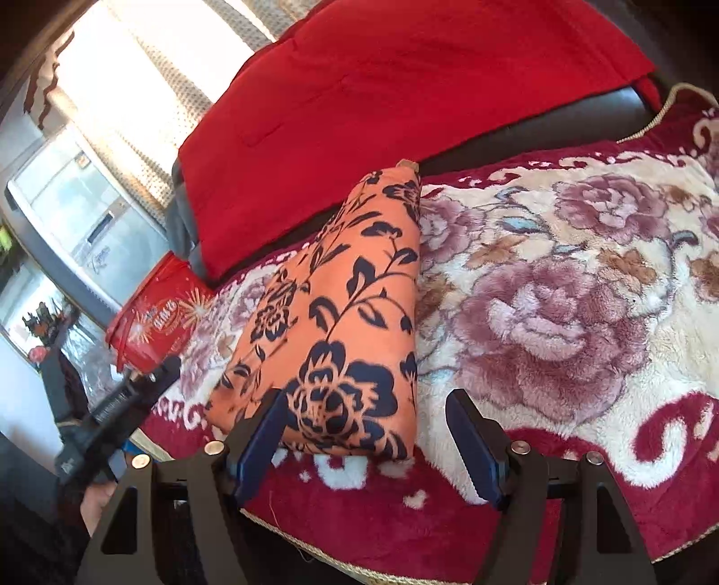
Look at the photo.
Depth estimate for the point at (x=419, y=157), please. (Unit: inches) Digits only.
16.2
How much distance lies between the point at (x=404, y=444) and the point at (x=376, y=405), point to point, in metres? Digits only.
0.027
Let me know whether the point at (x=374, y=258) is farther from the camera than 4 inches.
Yes.
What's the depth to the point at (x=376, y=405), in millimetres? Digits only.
143
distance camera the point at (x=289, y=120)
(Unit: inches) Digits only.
18.6
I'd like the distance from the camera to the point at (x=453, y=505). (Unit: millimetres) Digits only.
131
